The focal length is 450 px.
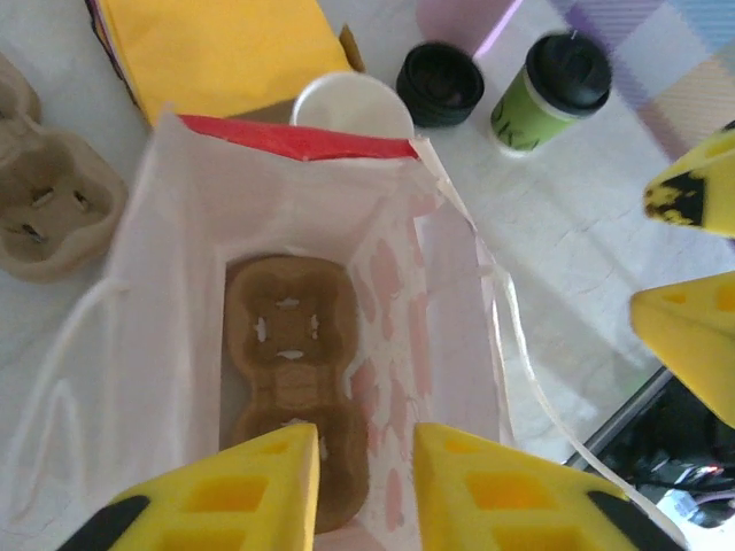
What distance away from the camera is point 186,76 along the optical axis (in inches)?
16.13

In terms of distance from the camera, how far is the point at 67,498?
337mm

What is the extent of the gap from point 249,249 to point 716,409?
309mm

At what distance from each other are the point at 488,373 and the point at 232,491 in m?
0.126

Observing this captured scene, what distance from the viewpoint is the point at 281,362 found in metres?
0.372

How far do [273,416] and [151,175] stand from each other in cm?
23.8

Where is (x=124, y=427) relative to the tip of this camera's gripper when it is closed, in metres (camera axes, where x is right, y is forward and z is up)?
(-0.078, 0.054, -0.014)

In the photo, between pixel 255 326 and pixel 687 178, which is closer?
pixel 687 178

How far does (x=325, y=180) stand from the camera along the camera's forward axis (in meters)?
0.254

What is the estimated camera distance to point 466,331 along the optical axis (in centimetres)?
19.0

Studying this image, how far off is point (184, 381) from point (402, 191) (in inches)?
5.64

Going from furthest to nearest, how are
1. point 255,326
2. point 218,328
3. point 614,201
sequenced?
1. point 614,201
2. point 255,326
3. point 218,328

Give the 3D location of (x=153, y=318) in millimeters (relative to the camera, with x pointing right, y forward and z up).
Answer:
(-80, 173, -16)

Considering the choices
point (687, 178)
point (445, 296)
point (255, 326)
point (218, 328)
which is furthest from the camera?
point (255, 326)

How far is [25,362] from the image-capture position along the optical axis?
0.354m

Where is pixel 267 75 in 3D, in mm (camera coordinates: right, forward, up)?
(-90, 429, 193)

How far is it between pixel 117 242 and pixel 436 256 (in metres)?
0.135

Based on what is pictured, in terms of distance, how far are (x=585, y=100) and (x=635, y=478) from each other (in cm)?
37.5

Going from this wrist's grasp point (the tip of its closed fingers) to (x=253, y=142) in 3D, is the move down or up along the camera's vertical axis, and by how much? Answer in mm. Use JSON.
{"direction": "up", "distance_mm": 89}

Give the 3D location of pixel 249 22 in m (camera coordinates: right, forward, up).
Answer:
(-0.109, 0.438, 0.249)

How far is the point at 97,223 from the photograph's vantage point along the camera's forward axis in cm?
37.5

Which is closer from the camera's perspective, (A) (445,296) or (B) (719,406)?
(B) (719,406)

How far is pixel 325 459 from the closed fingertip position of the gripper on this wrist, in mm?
308

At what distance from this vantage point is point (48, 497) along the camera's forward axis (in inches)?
13.20

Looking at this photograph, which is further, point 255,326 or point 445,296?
point 255,326

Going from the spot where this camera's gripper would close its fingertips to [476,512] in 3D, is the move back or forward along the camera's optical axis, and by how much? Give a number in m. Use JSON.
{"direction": "back", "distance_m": 0.034}

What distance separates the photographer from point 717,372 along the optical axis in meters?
0.112
